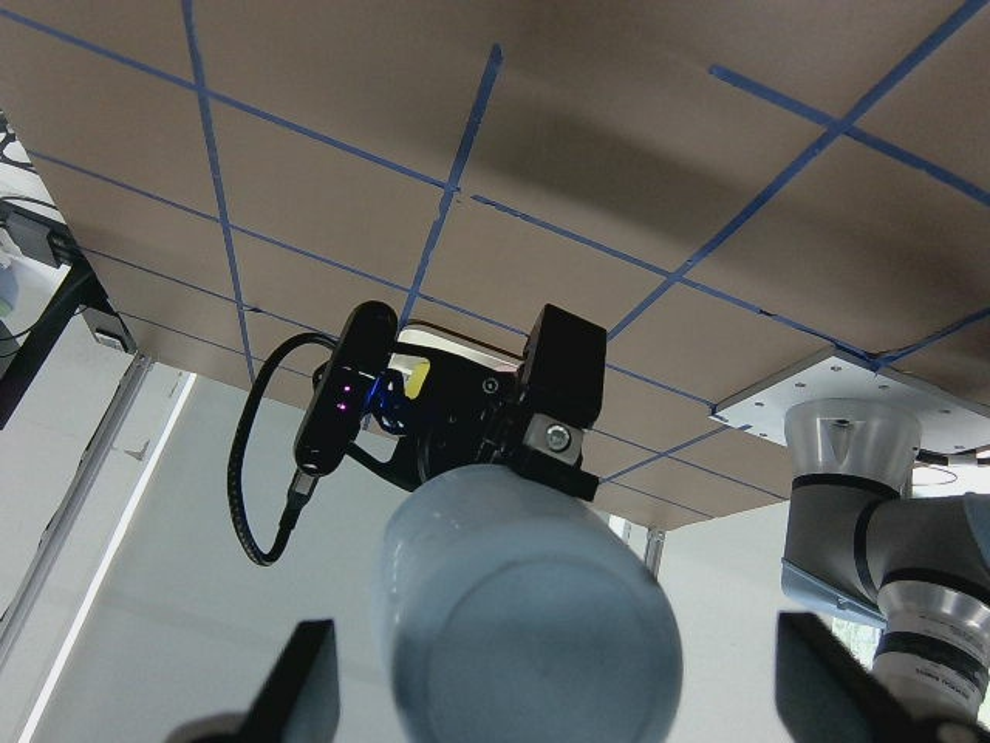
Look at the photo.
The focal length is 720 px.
[request] left/right distance from the fingertips to the cup at pixel (534, 621)
[reply] left 4 millimeters
[request] As viewed from the wrist camera, by how much is the cup at pixel (534, 621) above or below the gripper's line?
[reply] up 3 millimeters
